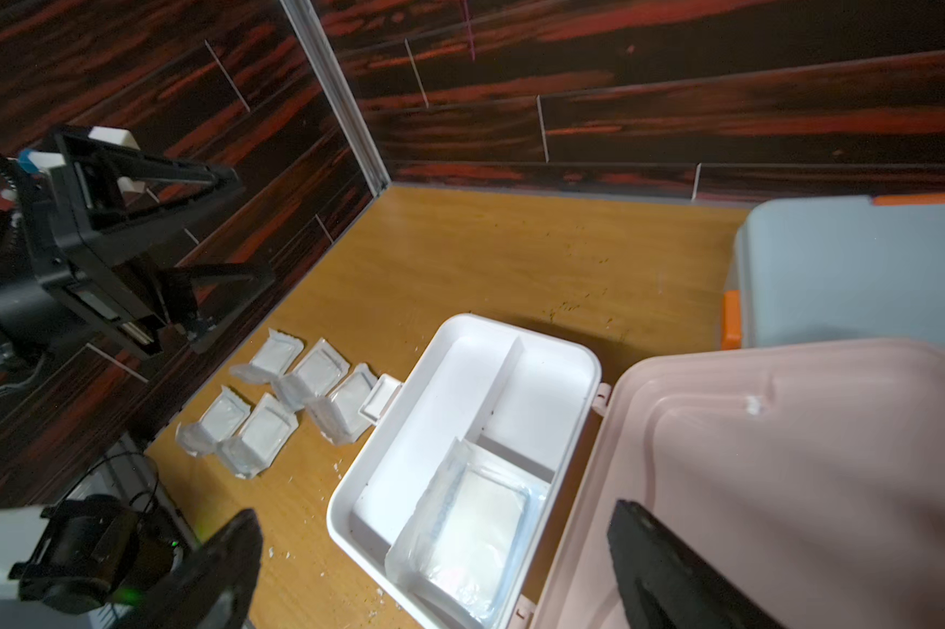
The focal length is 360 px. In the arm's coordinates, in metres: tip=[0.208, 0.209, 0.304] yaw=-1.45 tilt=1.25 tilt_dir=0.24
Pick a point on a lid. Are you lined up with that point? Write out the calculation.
Lid: pixel (780, 452)
Going straight down, the gripper lands at: (530, 618)
Offset right in the picture ≈ 0.147 m
Offset up in the picture ≈ 0.059 m
Picture right, in the arm's axes = (cos(yaw), sin(yaw)) = (cos(-1.45), sin(-1.45)) = (0.121, -0.993)
Picture up, in the arm's axes = (-sin(yaw), cos(yaw)) = (0.993, 0.121)
Move = offset right × picture right + offset up × picture up = 0.147 × (0.121, -0.993) + 0.059 × (0.993, 0.121) = (0.076, -0.139) m
Goal = tip + move = (0.208, 0.209) + (0.076, -0.139) = (0.284, 0.070) m
Distance to move = √(0.076² + (-0.139)²) = 0.158 m
Lined up (within 0.02 m)? 0.158 ≥ 0.02, so no
